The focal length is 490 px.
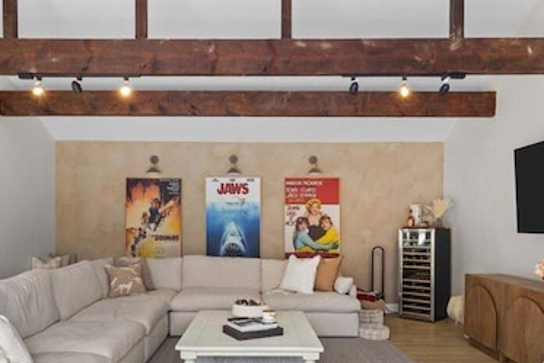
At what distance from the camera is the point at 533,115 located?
4972 mm

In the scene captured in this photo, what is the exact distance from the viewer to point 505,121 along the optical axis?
553 centimetres

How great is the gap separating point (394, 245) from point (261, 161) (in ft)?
7.39

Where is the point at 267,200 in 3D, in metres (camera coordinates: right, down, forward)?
(-0.07, 0.28, 6.98)

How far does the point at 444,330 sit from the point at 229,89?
3.80 meters

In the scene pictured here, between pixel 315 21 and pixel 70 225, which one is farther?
pixel 70 225

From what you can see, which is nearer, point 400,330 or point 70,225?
point 400,330

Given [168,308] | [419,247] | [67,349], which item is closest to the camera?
[67,349]

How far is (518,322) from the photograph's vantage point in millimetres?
4172

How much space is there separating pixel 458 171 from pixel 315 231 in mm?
2074

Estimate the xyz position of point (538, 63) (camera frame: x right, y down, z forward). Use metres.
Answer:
(2.11, -0.92, 4.07)

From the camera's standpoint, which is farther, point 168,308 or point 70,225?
point 70,225

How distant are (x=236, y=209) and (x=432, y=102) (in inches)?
115

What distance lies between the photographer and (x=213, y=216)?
273 inches

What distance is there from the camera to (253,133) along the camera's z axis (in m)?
6.98

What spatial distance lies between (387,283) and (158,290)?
3.24 metres

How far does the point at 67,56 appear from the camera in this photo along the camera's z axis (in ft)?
12.8

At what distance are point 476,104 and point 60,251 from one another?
19.1 feet

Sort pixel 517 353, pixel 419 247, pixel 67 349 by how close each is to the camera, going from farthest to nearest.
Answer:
pixel 419 247 > pixel 517 353 > pixel 67 349

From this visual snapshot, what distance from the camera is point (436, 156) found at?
7.15 meters

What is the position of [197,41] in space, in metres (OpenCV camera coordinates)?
(-0.59, -1.10, 4.00)

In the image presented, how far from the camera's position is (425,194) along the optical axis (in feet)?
23.3

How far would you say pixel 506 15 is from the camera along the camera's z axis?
5.04 metres
